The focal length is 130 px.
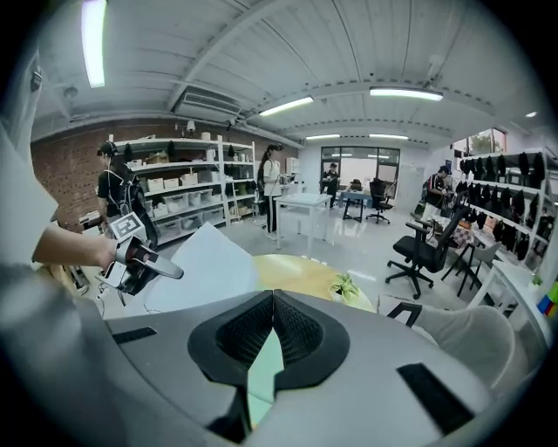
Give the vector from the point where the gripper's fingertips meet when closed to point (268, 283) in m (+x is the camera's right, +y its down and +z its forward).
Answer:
(-0.025, 0.154, 0.342)

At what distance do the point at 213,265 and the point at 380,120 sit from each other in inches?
191.94

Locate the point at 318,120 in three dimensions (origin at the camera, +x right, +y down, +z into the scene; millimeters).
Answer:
(1247, -3137, 3289)

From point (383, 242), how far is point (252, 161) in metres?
3.52

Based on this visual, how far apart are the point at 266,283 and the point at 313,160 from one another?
234.68 inches

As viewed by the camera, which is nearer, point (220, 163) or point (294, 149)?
point (220, 163)

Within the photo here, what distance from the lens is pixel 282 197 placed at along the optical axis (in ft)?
5.88

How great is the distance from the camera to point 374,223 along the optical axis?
2843 mm

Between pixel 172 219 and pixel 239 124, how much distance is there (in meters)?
2.81

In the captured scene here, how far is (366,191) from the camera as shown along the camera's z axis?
2.70m

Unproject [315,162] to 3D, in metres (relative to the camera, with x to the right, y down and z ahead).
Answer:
(1.642, -2.699, 5.307)

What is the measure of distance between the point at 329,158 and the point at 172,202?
220.54 inches

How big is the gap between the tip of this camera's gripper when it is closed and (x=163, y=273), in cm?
24.8

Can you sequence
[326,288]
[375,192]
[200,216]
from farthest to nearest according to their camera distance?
[375,192] > [200,216] > [326,288]

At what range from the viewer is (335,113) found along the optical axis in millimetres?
2707

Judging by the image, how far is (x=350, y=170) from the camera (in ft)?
15.56

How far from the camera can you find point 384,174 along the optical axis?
4135 mm

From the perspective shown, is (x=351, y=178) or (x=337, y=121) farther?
(x=351, y=178)

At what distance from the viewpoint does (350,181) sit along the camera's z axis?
4868mm

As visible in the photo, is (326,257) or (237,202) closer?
(326,257)

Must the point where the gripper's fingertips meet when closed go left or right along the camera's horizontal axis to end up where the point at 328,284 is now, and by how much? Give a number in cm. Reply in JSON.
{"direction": "right", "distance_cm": 18.9}

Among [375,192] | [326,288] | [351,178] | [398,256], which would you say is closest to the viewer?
[326,288]

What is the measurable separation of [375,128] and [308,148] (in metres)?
2.93

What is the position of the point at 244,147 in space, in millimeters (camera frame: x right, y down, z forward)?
(-806, -1907, 2955)

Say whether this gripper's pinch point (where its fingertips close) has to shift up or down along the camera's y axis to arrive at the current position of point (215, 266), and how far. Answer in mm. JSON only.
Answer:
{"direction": "down", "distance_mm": 39}

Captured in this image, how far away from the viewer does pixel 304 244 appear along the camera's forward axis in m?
2.14

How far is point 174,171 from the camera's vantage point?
220.0cm
